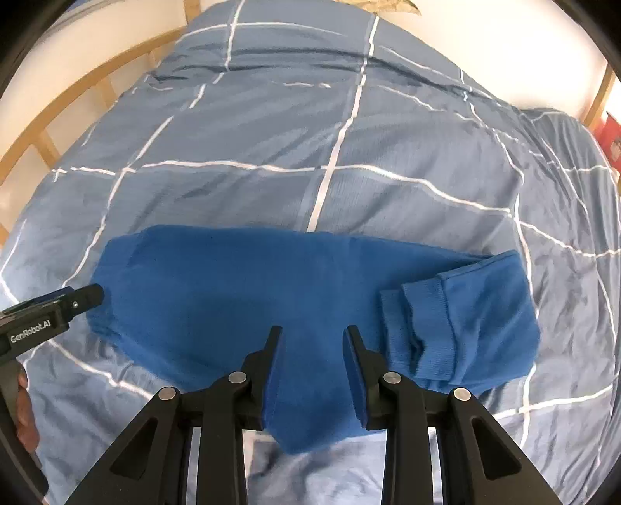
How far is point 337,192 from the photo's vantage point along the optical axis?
250 millimetres

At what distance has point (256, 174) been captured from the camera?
267 millimetres

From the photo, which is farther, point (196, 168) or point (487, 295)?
point (196, 168)

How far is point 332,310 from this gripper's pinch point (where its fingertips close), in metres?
0.073

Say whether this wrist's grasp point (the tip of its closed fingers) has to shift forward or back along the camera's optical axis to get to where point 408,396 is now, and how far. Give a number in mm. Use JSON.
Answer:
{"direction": "back", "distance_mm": 63}

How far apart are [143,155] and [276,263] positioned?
1.028 feet

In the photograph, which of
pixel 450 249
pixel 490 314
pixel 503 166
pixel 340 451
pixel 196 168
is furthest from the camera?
pixel 503 166

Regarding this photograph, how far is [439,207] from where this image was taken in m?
0.259

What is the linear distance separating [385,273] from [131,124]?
550 mm

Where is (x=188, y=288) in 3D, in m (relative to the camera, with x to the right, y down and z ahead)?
(-0.103, 0.018, 0.178)

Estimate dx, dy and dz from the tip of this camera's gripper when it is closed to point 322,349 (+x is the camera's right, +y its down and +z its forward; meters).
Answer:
(0.006, 0.030, 0.056)

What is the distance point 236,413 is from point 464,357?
0.181 m

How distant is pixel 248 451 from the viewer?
0.145 m

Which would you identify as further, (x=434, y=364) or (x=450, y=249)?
(x=450, y=249)

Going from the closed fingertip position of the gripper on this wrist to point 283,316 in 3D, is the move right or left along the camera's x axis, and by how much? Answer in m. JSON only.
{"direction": "left", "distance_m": 0.025}

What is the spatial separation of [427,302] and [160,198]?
12.88 inches

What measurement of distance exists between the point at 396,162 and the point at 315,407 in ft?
0.908

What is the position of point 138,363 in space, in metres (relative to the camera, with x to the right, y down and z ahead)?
(-0.150, 0.082, 0.152)

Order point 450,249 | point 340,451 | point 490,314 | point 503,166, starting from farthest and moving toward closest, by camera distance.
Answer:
point 503,166 → point 450,249 → point 490,314 → point 340,451

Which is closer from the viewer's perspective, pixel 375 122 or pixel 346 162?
pixel 346 162

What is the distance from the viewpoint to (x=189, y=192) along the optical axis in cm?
25.8

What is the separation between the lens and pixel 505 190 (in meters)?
0.276

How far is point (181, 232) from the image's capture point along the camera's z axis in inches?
7.66

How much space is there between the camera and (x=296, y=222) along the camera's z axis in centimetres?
24.2

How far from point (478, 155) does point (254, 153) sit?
0.351m

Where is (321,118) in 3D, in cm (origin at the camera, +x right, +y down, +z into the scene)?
(1.1, -22.0, 30.6)

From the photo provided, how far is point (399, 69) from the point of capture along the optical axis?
0.424 meters
